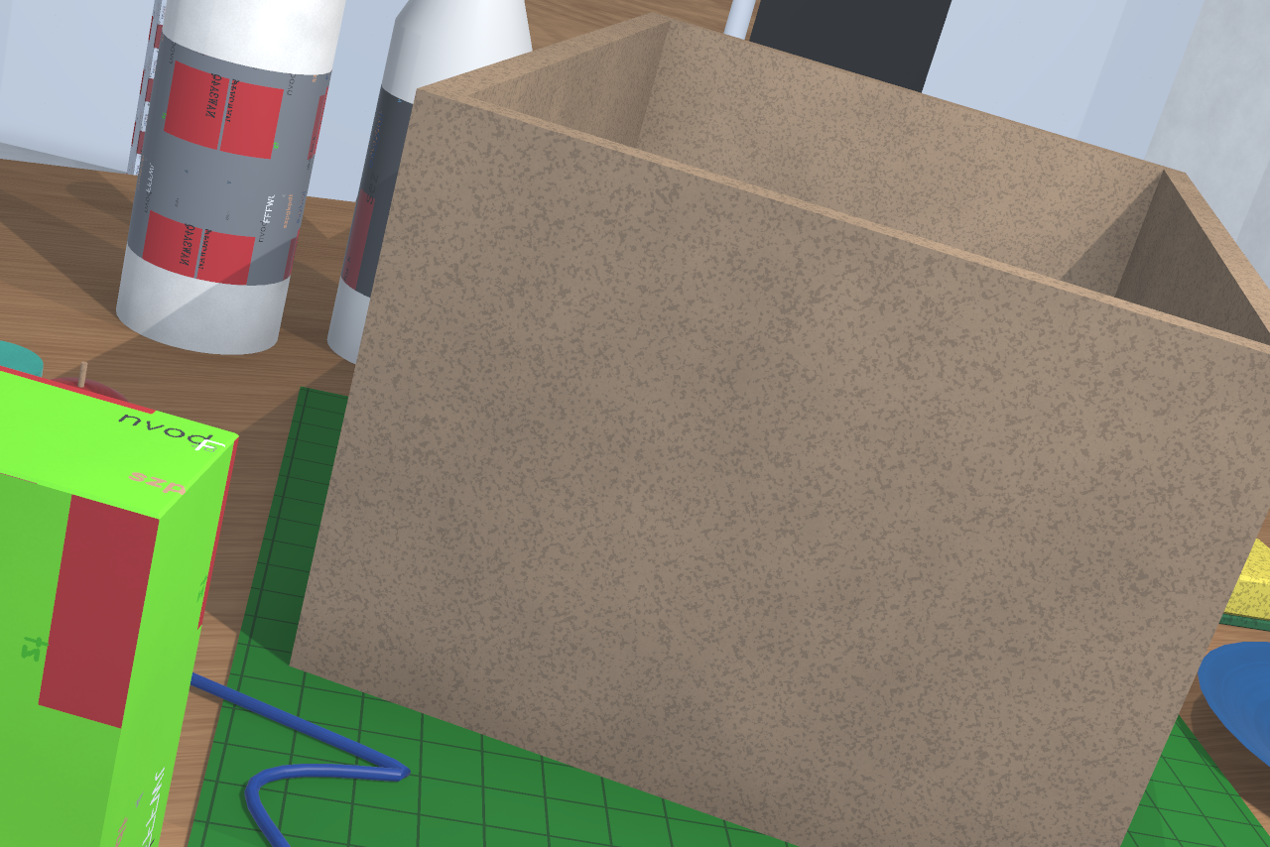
From the camera's viewpoint, is the surface at [672, 586] closer in than the surface at [1091, 37]? Reply YES or NO.
YES.
Is it more than 40 centimetres from the camera to the surface at [1053, 266]? Reply YES or NO.
YES.
How far off is the surface at [799, 235] from whoever took this picture in cm? Digits only.
52.6
Could you estimate how far the surface at [609, 299] is from the camera in cm? Digits only.
54.5
Tell me how far into the scene the surface at [325, 272] sits, measured from the camera. [cm] Digits only.
106.0
what is distance of the surface at [1028, 684] to the camera
[cm] Digits only.
55.5
Estimate the real-world distance between the surface at [799, 235] and the surface at [609, 299]. [cm] Digits only.
6.6
